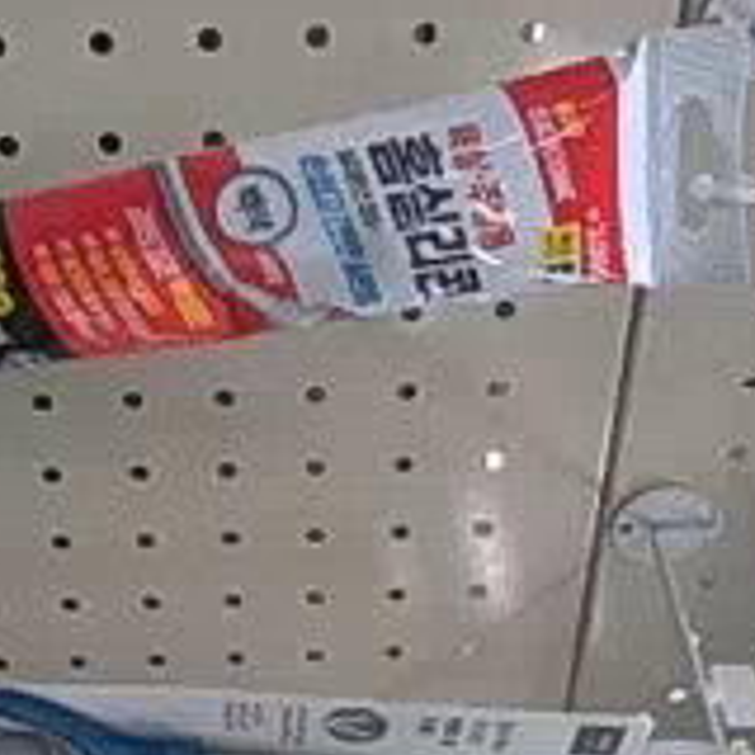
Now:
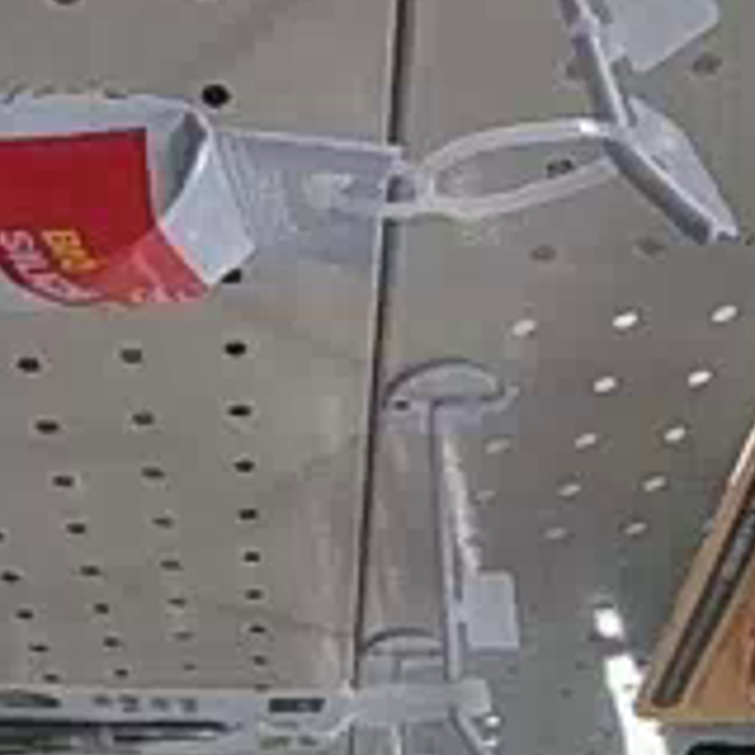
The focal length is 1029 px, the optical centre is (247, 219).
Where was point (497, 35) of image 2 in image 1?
hidden
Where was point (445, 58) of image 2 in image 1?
hidden
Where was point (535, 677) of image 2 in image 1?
out of view
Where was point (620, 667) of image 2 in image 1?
out of view
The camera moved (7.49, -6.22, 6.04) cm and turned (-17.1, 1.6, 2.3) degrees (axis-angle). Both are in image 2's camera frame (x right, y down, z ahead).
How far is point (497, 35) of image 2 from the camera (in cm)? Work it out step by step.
In image 1: hidden, so can't triangulate
Depth by eye ≈ 22.2 cm
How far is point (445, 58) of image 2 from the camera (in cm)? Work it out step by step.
In image 1: hidden, so can't triangulate
Depth by eye ≈ 22.5 cm
